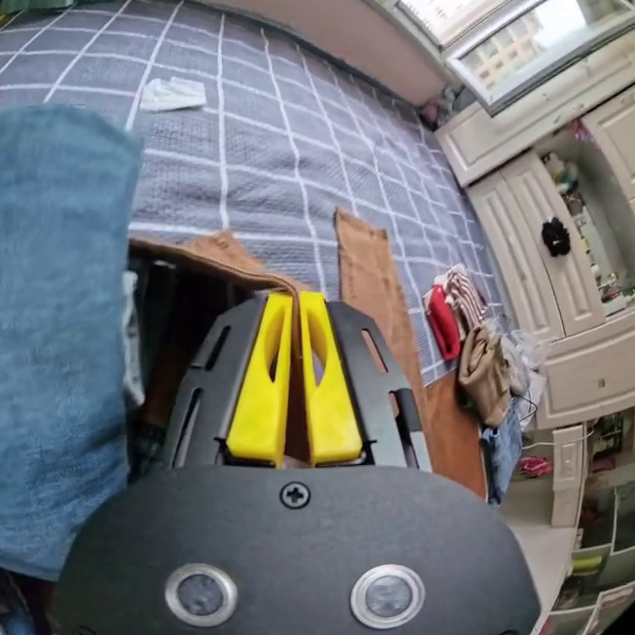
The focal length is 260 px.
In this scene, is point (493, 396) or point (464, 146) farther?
point (464, 146)

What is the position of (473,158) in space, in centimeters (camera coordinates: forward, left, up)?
(206.0, -158.1, 151.6)

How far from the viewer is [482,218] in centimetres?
220.0

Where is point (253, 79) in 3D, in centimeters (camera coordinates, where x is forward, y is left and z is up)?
(89.1, 28.3, 109.9)

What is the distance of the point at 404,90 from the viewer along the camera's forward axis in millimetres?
2024

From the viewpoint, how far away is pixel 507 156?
1792 millimetres

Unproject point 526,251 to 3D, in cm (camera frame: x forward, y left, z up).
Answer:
(193.3, -191.1, 54.7)

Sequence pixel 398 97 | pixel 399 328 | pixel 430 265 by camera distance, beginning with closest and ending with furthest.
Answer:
pixel 399 328
pixel 430 265
pixel 398 97

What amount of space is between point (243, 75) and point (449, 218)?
178.2cm

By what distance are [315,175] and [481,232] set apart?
2.08 m

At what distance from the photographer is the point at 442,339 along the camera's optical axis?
124.8 cm

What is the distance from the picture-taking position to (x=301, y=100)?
3.519ft

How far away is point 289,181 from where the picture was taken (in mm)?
861

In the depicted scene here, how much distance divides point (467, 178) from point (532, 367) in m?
1.86

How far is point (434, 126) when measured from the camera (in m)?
2.32

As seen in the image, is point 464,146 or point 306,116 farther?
point 464,146

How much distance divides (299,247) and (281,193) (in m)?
0.20

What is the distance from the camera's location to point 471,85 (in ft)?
5.49

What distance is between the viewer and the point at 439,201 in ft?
6.11

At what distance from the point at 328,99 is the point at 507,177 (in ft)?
6.12

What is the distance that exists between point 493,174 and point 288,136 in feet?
7.32

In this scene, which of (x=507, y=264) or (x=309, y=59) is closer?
(x=309, y=59)

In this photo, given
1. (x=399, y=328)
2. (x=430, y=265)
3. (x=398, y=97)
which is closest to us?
(x=399, y=328)
